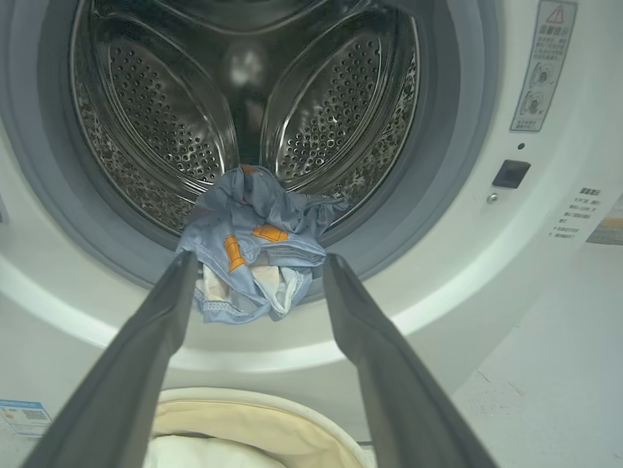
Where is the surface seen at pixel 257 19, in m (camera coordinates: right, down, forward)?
(-0.077, -0.314, 0.446)

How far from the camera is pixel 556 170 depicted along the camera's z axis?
10.54 inches

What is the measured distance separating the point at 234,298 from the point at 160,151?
41.4 centimetres

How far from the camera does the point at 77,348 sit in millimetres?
294

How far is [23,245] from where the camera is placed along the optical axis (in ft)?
0.768

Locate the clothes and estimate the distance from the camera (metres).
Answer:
(251,240), 0.331 metres

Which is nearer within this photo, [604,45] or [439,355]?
[604,45]

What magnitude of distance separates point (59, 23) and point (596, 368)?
113.6 cm

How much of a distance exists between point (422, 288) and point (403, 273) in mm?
32

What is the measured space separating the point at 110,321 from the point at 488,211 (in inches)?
14.84

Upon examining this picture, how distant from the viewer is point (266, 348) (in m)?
0.374

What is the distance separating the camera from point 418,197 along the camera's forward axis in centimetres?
27.7

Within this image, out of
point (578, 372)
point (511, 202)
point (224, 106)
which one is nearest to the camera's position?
point (511, 202)

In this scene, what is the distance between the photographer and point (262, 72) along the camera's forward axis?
0.508m

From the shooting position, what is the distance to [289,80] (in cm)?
53.1

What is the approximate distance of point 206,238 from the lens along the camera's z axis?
0.325m

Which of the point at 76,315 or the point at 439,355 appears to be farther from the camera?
the point at 439,355

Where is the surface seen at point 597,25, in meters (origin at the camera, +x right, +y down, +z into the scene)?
(0.176, -0.128, 0.203)
